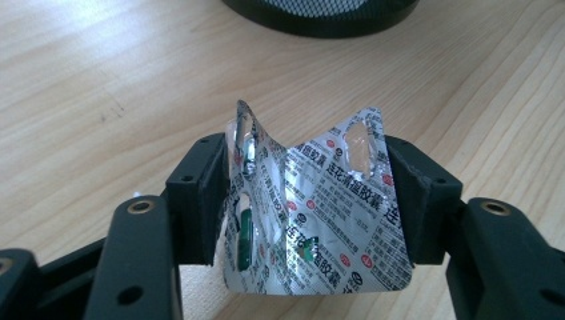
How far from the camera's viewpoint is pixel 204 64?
0.19m

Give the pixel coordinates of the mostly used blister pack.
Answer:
(320, 220)

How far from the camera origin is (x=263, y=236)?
0.294ft

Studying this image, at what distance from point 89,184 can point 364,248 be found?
0.13 m

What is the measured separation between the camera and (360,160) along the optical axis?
9.6 centimetres

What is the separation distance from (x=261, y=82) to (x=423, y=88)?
108 millimetres

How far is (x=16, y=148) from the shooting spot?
148 mm

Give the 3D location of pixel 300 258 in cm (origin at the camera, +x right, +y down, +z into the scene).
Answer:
(0.6, 3.0, 9.0)

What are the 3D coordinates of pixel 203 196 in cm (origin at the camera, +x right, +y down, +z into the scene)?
(-2.1, 1.0, 7.7)

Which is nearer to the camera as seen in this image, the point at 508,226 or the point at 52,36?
the point at 508,226

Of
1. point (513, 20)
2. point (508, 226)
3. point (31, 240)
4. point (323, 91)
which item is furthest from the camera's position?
point (513, 20)

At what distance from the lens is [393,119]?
0.18 m

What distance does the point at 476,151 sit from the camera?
17.1 centimetres

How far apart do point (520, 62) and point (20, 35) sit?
35.0cm

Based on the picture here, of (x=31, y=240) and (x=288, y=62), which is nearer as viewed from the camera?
(x=31, y=240)

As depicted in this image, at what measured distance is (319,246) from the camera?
0.296 ft

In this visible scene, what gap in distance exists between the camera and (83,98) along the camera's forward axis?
0.17 metres
